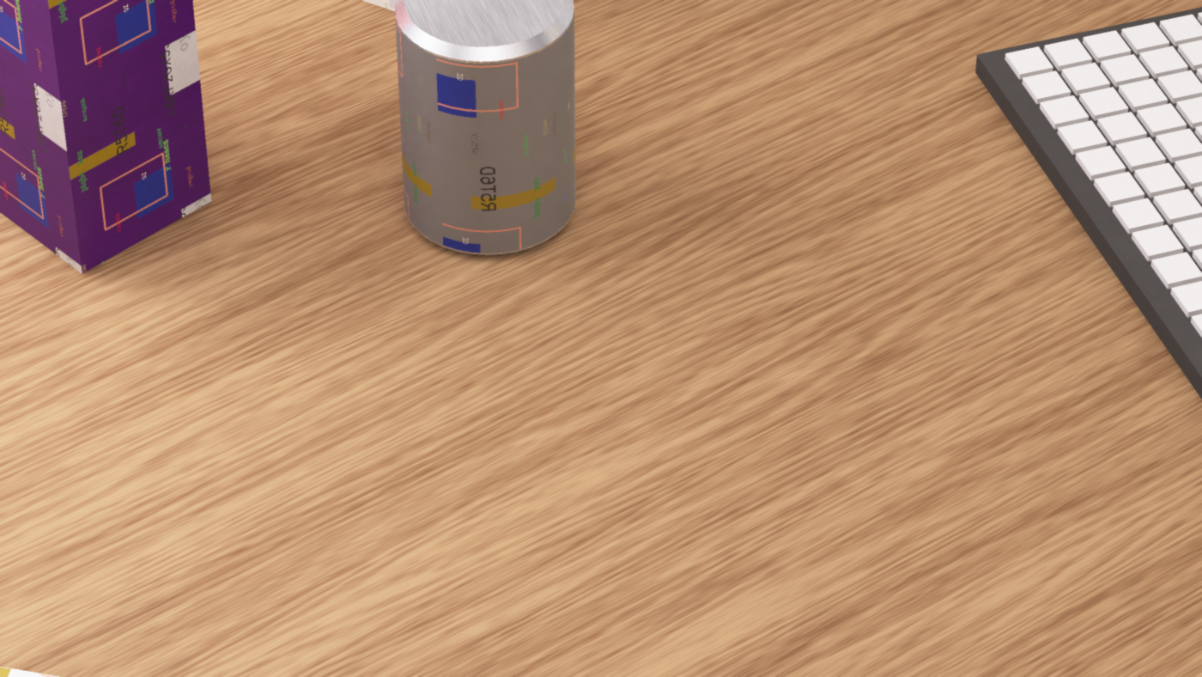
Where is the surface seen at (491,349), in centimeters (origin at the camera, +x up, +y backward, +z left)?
(-0.4, -149.5, 4.5)

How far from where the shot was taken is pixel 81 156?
1495 mm

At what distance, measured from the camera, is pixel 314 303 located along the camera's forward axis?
1517 mm

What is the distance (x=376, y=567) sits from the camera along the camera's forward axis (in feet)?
4.590

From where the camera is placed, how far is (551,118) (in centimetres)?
150.2

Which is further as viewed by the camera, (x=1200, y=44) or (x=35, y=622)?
(x=1200, y=44)

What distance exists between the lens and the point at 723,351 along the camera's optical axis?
4.901 feet

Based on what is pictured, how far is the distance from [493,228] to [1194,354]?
0.972 ft

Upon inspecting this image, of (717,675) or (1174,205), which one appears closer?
(717,675)

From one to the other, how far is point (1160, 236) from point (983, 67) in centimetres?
14.2

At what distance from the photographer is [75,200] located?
150.6 centimetres

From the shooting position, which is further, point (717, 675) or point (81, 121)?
point (81, 121)

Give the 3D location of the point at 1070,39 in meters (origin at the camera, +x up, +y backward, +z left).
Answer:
(0.135, -1.633, -0.211)

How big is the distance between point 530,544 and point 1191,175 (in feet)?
1.147

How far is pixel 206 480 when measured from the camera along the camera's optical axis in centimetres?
143.6

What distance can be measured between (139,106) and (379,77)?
0.160m

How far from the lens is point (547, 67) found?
58.39 inches
